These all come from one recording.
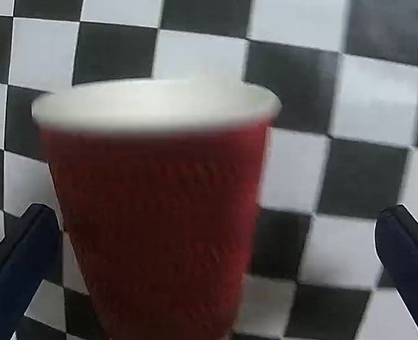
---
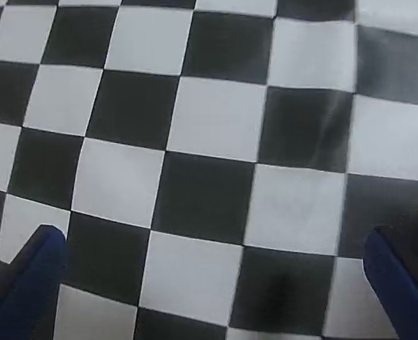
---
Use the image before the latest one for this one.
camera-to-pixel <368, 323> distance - 7.7 in
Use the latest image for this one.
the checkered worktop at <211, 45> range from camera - 7.6 in
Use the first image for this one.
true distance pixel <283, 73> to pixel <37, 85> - 5.2 in
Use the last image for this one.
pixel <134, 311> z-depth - 7.0 in
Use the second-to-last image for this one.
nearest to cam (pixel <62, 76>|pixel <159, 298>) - pixel <159, 298>
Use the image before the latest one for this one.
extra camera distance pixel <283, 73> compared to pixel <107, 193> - 2.6 in
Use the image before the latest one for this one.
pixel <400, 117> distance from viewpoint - 6.6 in
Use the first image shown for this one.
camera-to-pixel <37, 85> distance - 7.6 in
